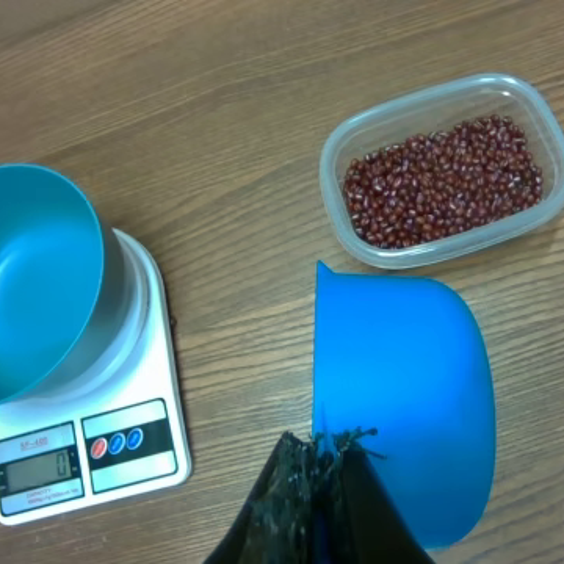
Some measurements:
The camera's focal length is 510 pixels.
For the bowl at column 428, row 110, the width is 16.0 centimeters.
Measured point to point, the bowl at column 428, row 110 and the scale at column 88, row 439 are 34.5 centimeters apart.
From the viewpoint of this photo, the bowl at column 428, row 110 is 36.3 centimeters away.
